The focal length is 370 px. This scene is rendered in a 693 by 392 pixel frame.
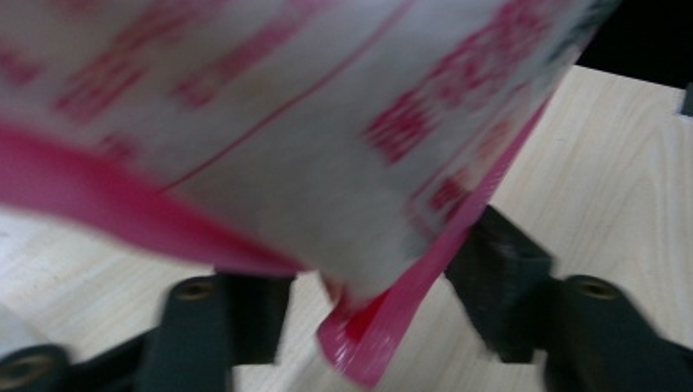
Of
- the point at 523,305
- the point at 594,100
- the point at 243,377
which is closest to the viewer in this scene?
the point at 523,305

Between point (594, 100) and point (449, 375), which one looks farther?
point (594, 100)

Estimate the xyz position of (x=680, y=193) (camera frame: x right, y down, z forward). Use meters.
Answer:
(0.160, -0.001, 0.181)

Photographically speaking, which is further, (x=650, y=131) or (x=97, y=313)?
(x=650, y=131)

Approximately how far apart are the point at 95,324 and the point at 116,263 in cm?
2.6

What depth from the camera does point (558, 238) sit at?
6.33 inches

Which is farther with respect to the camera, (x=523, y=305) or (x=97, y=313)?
(x=97, y=313)

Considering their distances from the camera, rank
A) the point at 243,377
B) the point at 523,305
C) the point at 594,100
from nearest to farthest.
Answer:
the point at 523,305 < the point at 243,377 < the point at 594,100

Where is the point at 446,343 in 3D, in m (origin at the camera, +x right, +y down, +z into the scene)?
(0.034, 0.050, 0.128)

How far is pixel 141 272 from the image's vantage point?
0.480 ft

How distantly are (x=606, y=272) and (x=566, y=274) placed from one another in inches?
0.65

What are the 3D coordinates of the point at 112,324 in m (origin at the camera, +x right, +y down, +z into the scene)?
(-0.084, 0.046, 0.131)

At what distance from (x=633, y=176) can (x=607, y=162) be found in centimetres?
1.3

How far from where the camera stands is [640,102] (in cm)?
24.1

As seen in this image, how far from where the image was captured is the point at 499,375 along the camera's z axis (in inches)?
4.75

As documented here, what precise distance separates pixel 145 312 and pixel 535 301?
12.8 cm

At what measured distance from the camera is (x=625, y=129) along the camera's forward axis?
21.9 centimetres

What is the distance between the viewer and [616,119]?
0.743 feet

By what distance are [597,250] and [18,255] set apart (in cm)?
24.2

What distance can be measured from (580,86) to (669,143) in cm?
6.8

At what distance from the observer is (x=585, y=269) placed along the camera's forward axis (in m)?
0.150

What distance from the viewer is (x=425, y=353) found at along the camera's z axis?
0.125 m

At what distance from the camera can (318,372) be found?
12.1 centimetres
